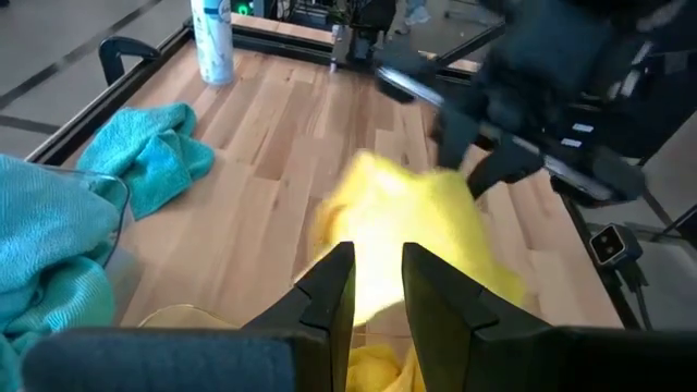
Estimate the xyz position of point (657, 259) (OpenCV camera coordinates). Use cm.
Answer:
(164.5, 32.5, 187.3)

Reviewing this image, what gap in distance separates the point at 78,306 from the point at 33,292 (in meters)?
0.053

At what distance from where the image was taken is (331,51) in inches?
30.64

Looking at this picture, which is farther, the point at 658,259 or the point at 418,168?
the point at 658,259

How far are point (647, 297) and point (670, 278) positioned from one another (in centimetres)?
187.3

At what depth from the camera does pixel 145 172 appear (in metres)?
0.444

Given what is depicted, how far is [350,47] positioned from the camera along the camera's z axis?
74.8 centimetres

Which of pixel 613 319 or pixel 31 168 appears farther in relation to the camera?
pixel 613 319

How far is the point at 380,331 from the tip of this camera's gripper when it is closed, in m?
0.289

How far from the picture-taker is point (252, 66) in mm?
705

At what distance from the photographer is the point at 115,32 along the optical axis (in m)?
2.484

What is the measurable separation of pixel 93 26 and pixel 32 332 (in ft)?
10.011

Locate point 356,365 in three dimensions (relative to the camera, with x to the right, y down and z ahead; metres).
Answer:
(0.005, 0.147, 0.310)

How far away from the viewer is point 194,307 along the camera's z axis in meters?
0.355

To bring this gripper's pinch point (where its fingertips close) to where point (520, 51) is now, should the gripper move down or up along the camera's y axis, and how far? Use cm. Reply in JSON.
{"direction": "up", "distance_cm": 10.1}

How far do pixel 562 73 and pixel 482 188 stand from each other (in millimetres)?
82

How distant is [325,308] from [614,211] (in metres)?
2.637

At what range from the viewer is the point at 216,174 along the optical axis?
0.487 meters

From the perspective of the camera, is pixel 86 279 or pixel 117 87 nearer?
pixel 86 279

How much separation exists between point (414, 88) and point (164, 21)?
3194 mm

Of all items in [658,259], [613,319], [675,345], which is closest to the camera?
[675,345]

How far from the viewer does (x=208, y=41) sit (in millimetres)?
583

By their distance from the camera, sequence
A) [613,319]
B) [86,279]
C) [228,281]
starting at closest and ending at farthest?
[86,279], [228,281], [613,319]

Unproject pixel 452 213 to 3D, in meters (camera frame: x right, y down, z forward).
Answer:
(0.058, 0.008, 0.201)

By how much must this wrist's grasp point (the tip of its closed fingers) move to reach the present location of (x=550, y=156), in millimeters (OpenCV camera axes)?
(120, -47, 118)

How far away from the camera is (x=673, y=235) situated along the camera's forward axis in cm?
202.2

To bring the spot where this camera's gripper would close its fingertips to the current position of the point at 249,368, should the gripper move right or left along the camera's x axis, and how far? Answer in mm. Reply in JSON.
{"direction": "left", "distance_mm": 20}
